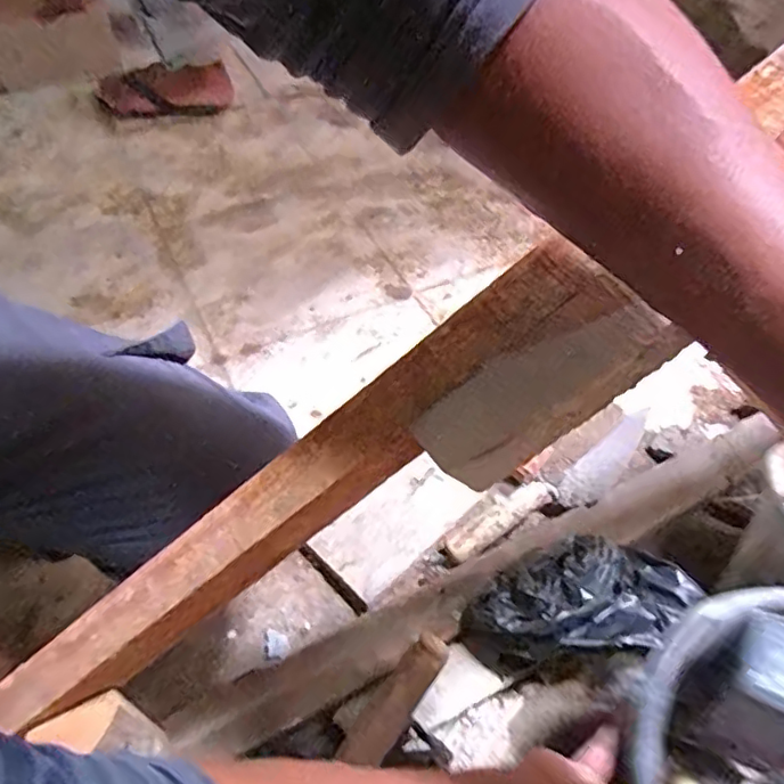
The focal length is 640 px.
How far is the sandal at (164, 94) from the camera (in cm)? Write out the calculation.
Edges: (94, 92), (233, 87)
Real size ≈ 25.8 cm
Apparent size = sqrt((233 - 94)^2 + (92 - 87)^2) = 139 px
Depth = focal length * real size / apparent size = 640 * 25.8 / 139 = 118.8 cm
